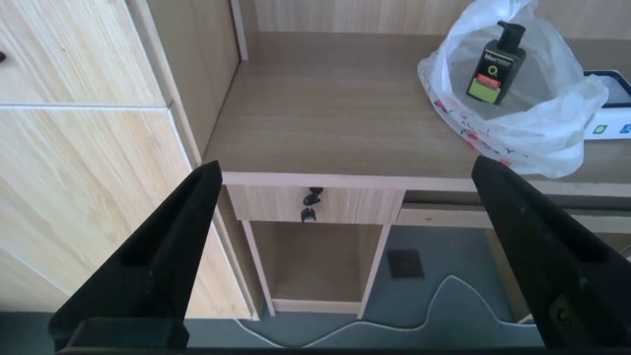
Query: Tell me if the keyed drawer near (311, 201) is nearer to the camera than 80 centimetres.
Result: Yep.
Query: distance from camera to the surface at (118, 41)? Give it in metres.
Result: I'd estimate 0.331 metres.
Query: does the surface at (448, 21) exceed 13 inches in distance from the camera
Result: Yep.
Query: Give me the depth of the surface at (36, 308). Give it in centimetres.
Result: I'd say 92.4 centimetres.
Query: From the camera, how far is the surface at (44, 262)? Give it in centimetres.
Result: Estimated at 70.0 centimetres.
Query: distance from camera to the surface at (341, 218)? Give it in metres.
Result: Around 0.573 metres.
